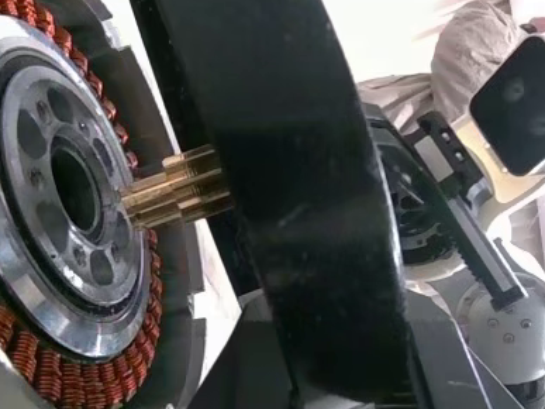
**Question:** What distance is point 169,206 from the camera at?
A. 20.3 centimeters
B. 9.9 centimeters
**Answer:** B

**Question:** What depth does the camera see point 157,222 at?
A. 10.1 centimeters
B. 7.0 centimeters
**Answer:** A

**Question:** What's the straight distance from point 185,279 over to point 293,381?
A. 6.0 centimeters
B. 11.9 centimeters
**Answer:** B

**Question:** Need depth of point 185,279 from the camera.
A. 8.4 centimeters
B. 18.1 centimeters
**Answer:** B

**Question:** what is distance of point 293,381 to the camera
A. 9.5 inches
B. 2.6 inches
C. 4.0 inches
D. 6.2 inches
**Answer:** B

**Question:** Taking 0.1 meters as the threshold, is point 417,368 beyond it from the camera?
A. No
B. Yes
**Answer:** A

